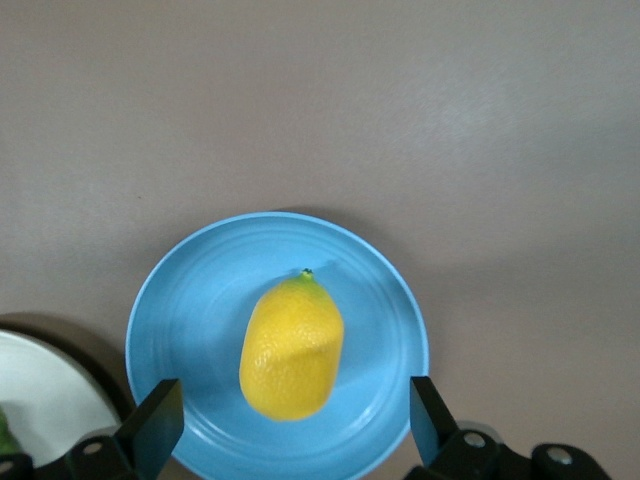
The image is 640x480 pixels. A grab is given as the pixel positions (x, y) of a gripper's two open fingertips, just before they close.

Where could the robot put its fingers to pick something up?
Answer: [[231, 325], [357, 350]]

